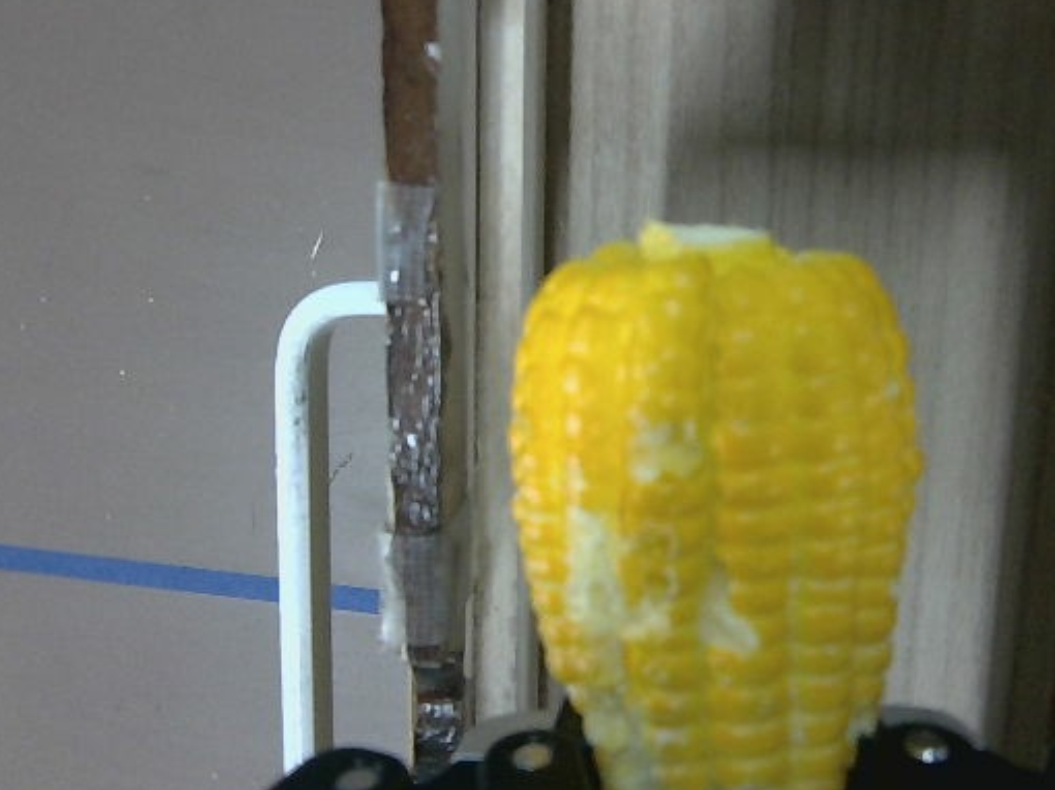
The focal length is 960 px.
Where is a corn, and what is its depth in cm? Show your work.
Location: (714, 456)
Opposite edges: (516, 520), (907, 520)
Span in the image = 907 − 516 = 391 px
Real span ≈ 4.6 cm
Distance = focal length × real span / span in the image = 960 × 4.6 / 391 = 11.3 cm
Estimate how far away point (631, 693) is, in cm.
11.0
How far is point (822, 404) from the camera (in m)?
0.106
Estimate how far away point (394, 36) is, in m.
0.156
